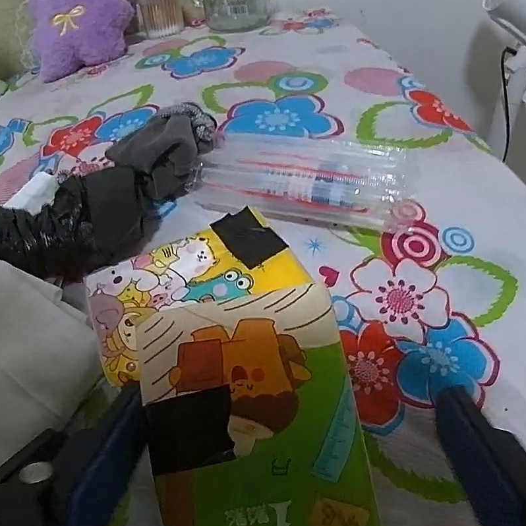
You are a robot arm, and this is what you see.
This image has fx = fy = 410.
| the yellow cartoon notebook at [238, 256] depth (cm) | 14 |
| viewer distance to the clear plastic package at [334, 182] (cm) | 17 |
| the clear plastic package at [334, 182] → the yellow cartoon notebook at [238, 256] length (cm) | 6 |
